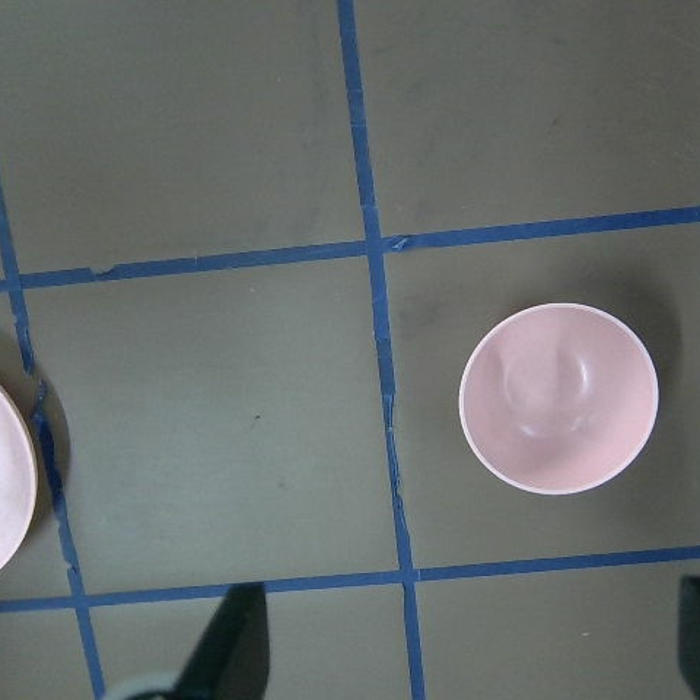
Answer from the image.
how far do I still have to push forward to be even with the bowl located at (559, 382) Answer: 29.5 centimeters
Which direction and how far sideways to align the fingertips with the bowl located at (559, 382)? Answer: 7.9 centimeters right
